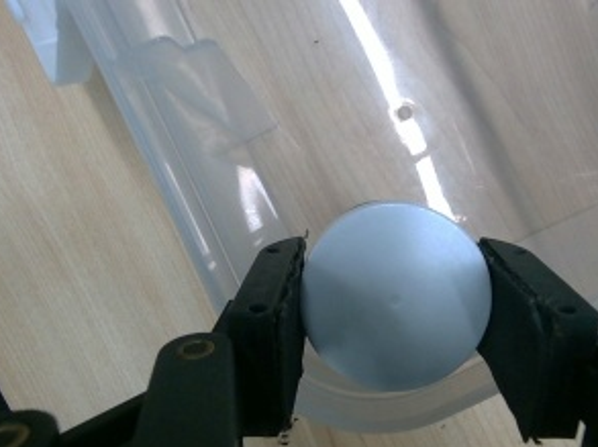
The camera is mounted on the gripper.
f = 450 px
In camera coordinates, the pale round disc at (394, 296) has a depth of 8.5 cm.
Measured across, the pale round disc at (394, 296) comes to 3.7 cm.
